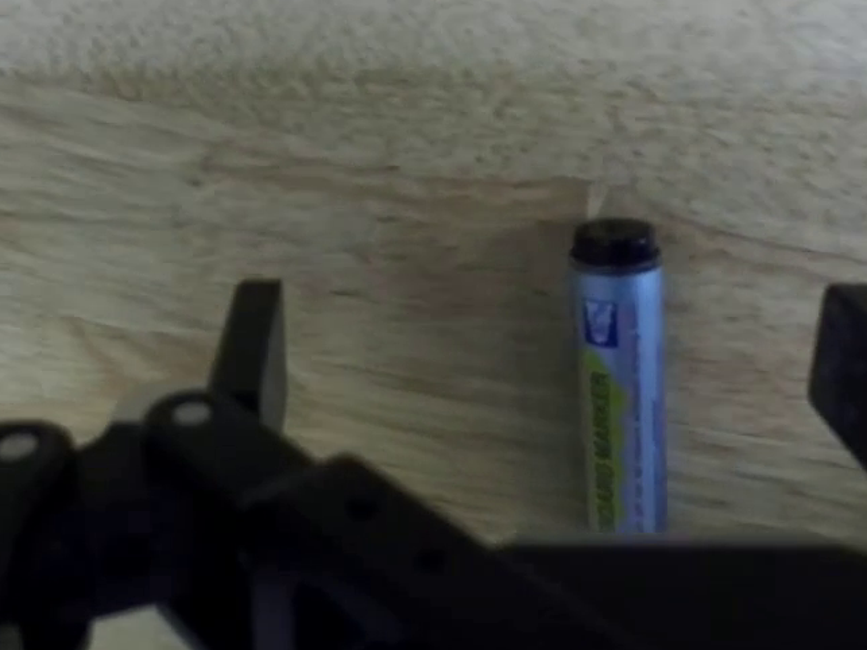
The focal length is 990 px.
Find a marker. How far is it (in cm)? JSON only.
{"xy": [614, 274], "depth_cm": 19.6}
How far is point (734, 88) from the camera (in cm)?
20.5
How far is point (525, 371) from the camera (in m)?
0.22
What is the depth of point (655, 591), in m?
0.09
